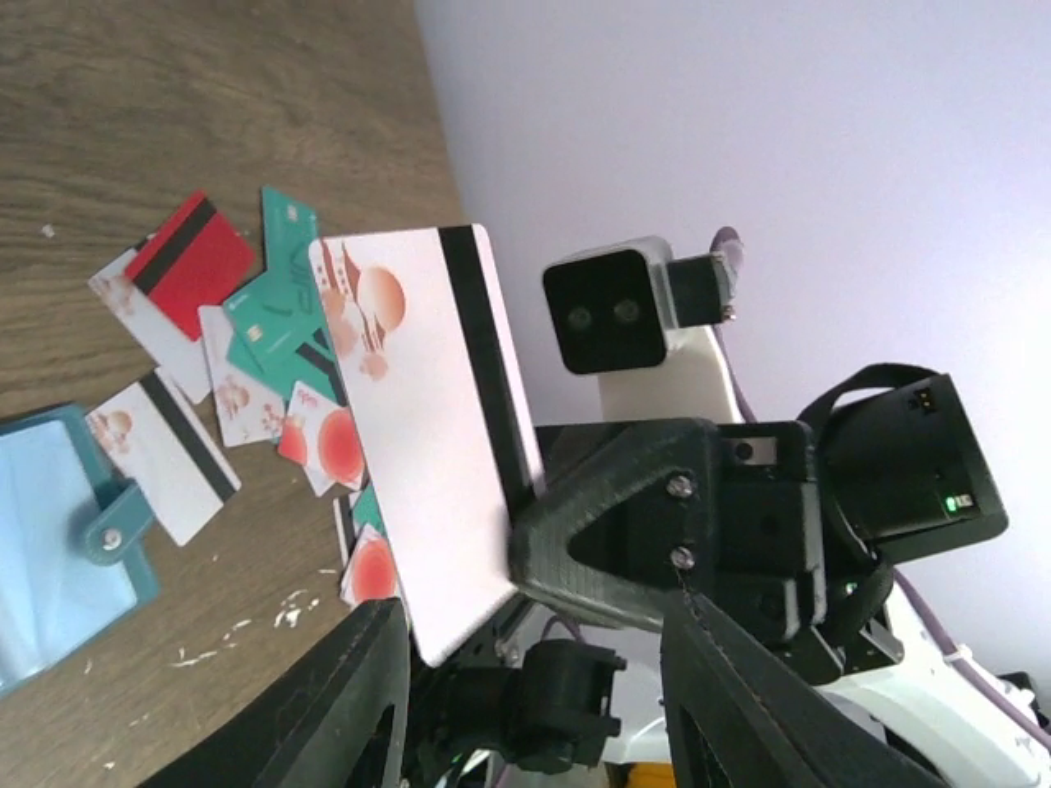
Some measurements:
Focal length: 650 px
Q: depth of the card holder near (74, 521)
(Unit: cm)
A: 28.9 centimetres
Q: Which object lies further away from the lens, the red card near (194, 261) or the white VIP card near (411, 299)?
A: the red card
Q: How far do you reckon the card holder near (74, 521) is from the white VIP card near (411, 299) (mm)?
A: 252 millimetres
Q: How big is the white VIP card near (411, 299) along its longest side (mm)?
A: 83 millimetres
